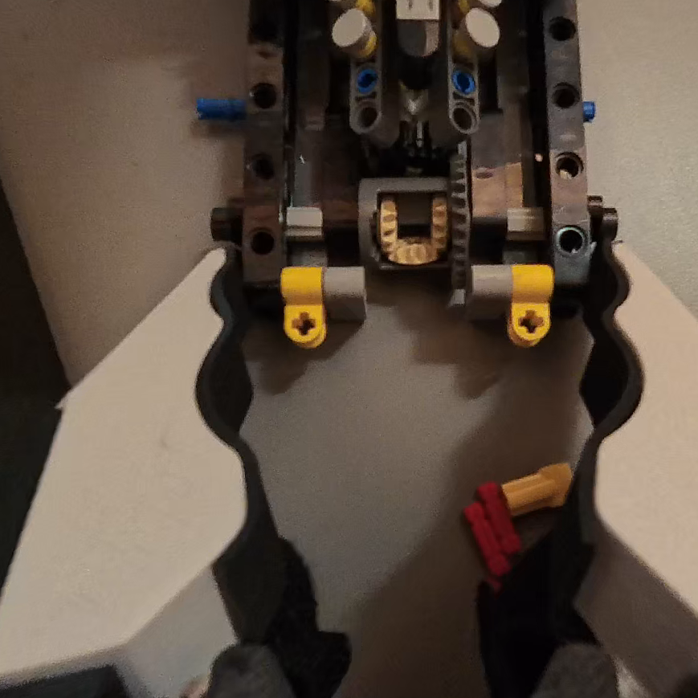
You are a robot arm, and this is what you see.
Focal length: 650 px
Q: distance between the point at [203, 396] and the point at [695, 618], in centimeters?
Approx. 6.7 cm
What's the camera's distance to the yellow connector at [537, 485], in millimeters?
Approx. 135 mm
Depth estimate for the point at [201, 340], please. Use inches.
Approx. 4.1 in
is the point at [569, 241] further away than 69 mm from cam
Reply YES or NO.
YES
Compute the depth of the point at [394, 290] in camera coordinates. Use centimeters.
Approx. 15.2 cm
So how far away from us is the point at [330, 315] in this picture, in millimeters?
Approx. 144 mm
